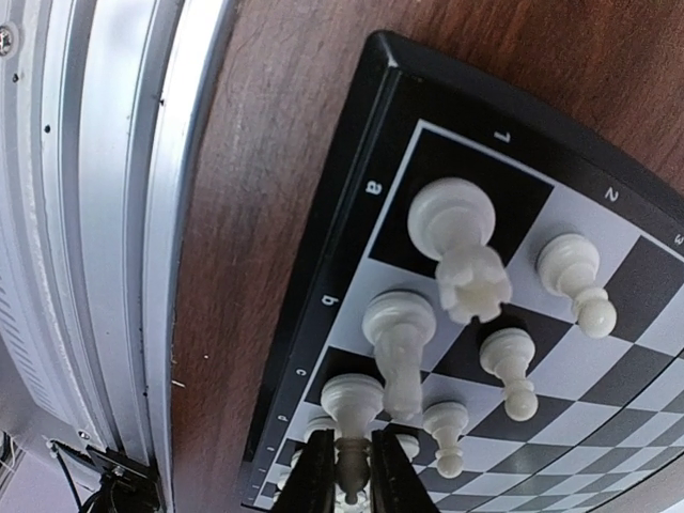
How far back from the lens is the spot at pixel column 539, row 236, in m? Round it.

0.07 meters

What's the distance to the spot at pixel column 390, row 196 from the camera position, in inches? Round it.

3 inches

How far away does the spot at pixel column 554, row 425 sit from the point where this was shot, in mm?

118 millimeters

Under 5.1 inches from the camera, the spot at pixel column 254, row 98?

yep

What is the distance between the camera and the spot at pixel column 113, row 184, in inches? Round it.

4 inches

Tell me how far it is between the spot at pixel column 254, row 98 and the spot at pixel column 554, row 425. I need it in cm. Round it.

15 centimeters

